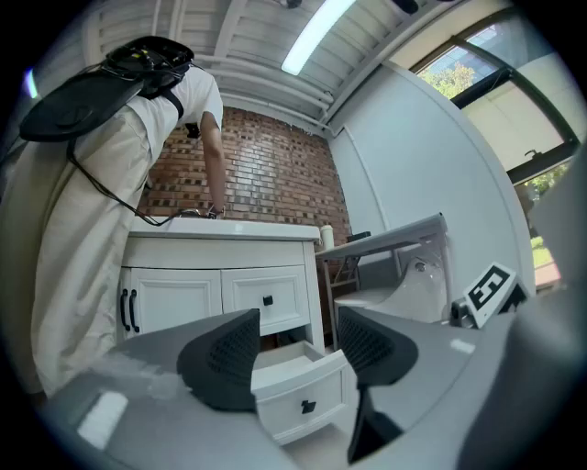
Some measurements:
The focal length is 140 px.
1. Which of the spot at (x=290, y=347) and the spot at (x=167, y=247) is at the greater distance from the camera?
the spot at (x=290, y=347)
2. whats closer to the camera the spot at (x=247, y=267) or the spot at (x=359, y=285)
the spot at (x=247, y=267)
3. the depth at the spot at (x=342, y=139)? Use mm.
1423 millimetres
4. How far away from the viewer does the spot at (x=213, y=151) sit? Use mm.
470 millimetres
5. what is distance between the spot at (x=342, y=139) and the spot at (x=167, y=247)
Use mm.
1877 millimetres
